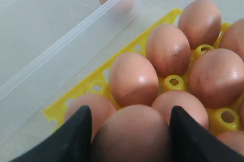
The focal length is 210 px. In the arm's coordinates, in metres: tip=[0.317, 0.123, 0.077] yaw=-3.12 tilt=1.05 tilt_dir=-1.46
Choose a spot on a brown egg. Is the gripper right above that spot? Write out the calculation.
Brown egg: at (130, 142)
Spot straight below the gripper: (131, 121)
Offset right in the image ≈ 0.003 m
Offset up in the image ≈ -0.020 m
Image right, in the arm's axes = (cos(yaw), sin(yaw)) = (cos(-3.12), sin(-3.12)) = (-1.000, -0.022)
Image up, in the arm's axes = (-sin(yaw), cos(yaw)) = (0.022, -1.000)
Move = offset right × image right + offset up × image up = 0.003 × (-1.000, -0.022) + (-0.020) × (0.022, -1.000) = (-0.003, 0.020) m
Goal = tip + move = (0.317, 0.123) + (-0.003, 0.020) = (0.314, 0.143) m
Distance to move = √((-0.003)² + 0.020²) = 0.02022 m
Lined up (within 0.02 m)? 0.02022 ≥ 0.02, so no
